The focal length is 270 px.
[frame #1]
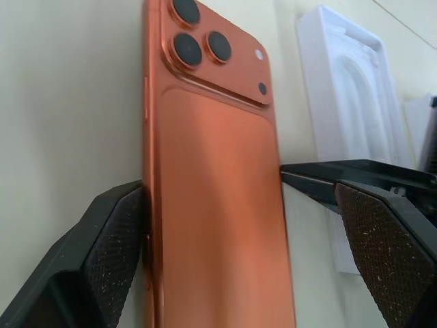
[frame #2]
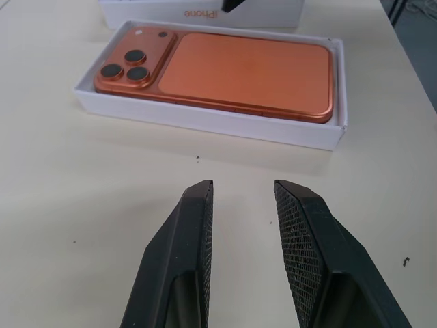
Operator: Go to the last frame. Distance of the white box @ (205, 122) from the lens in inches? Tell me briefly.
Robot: Roughly 7.0 in.
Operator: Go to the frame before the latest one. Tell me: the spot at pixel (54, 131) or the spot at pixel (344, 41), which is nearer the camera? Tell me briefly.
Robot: Should be the spot at pixel (54, 131).
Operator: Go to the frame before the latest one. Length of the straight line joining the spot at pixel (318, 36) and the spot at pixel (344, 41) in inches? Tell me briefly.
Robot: roughly 1.9 in
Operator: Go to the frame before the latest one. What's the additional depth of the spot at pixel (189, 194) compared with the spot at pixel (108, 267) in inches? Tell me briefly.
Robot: 1.2 in.
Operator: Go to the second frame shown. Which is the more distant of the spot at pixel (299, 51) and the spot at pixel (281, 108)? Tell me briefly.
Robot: Probably the spot at pixel (299, 51).
